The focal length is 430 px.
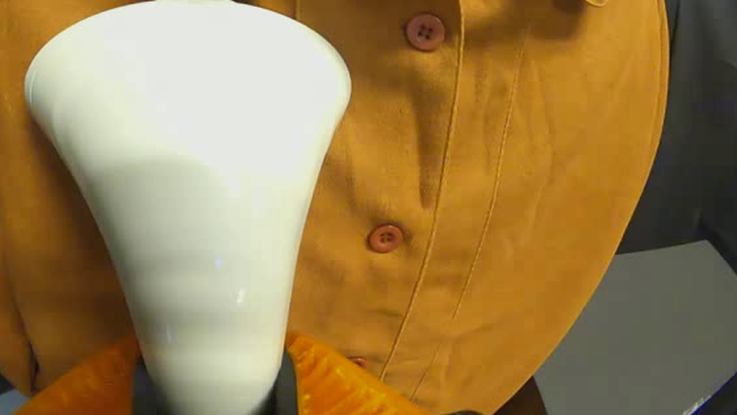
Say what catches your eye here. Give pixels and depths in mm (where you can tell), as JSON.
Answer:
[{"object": "brown-orange buttoned jacket", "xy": [498, 134], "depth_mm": 180}, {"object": "white garment steamer", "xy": [189, 147]}]

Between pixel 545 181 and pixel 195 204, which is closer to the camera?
pixel 195 204

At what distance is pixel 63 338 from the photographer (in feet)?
0.551

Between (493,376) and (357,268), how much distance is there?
0.529 feet

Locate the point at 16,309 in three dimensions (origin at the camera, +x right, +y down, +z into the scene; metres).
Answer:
(-0.181, 0.073, 0.170)

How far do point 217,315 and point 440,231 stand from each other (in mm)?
117

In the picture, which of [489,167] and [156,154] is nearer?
[156,154]

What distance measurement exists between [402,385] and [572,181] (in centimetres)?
16.0

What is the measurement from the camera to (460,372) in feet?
0.841

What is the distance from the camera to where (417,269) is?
0.201 meters

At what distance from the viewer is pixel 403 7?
0.135m

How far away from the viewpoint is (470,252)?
206mm

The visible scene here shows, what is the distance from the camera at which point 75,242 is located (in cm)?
14.6

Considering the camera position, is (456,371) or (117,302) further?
(456,371)

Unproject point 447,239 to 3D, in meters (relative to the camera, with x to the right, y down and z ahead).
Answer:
(0.037, 0.017, 0.196)

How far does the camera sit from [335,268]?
0.615ft

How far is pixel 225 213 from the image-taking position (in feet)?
0.319

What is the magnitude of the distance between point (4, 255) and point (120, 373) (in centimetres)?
11.5
